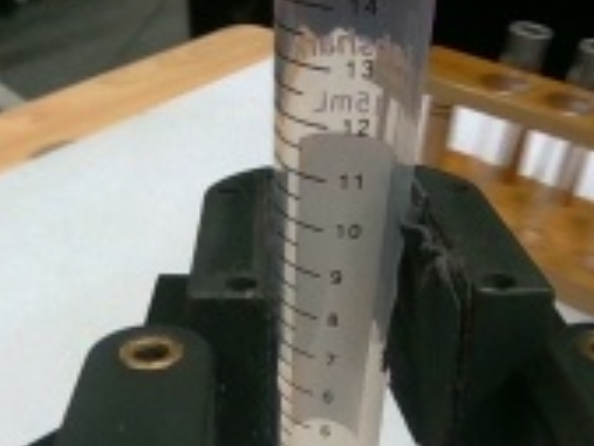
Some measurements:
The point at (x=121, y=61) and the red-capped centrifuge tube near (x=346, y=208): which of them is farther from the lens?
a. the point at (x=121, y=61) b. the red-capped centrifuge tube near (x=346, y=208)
a

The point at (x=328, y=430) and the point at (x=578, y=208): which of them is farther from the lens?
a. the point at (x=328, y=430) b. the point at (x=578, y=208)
b

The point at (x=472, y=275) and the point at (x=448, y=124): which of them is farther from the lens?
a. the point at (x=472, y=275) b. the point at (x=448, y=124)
b

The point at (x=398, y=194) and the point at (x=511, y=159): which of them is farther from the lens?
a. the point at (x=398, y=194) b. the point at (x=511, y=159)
b

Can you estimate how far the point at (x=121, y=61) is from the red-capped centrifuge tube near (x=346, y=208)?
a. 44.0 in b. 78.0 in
b

